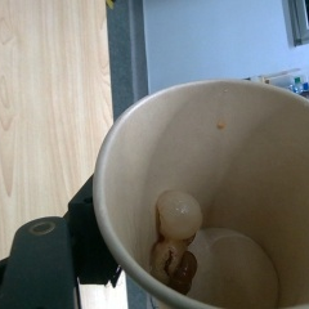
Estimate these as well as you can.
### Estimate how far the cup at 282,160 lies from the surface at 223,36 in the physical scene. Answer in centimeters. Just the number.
153.5

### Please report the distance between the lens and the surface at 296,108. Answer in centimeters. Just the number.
8.6

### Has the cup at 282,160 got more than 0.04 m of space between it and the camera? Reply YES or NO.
YES

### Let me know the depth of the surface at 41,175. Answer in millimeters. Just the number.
364

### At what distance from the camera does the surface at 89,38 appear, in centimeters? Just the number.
47.2

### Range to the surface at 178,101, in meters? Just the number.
0.095

